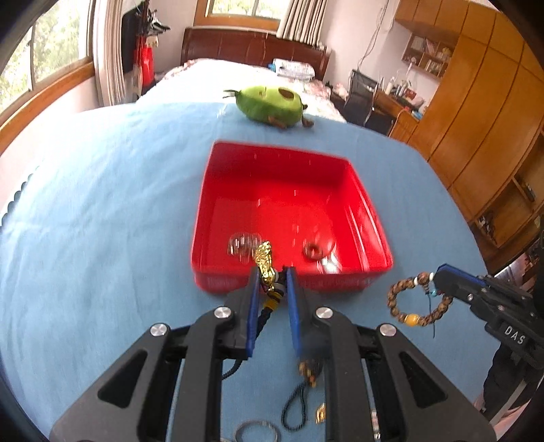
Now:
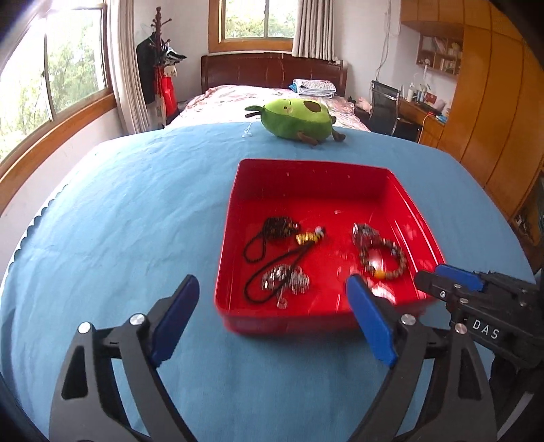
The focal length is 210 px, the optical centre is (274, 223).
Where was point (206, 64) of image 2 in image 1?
[188, 36]
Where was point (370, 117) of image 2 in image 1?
[345, 104]
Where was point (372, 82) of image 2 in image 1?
[353, 71]
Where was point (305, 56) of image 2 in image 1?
[289, 38]
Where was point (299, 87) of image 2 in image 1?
[278, 67]
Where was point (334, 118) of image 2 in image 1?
[305, 106]
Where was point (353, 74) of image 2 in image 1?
[335, 61]
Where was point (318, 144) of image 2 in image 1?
[286, 128]
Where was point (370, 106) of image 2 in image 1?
[346, 93]
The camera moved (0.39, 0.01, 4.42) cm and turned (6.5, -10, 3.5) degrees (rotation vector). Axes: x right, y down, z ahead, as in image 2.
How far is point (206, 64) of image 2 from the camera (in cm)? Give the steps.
Same point in image 1: (188, 36)
Lens distortion: too large to triangulate
Depth by eye: about 186.4 cm
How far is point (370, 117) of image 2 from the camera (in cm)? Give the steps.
Same point in image 1: (345, 104)
Lens distortion: too large to triangulate
Depth by eye: about 203.4 cm
